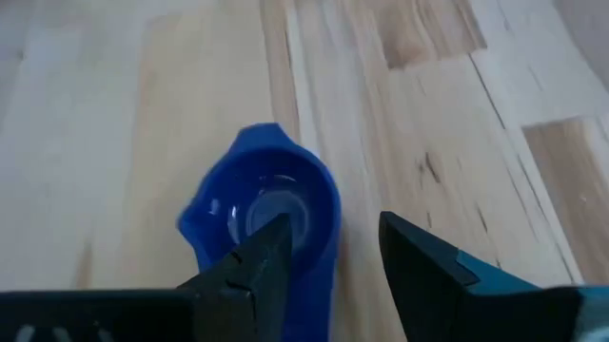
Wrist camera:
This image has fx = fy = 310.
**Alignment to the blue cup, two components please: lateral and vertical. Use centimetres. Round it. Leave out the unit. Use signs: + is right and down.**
-3, -1

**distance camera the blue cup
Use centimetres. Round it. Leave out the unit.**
13

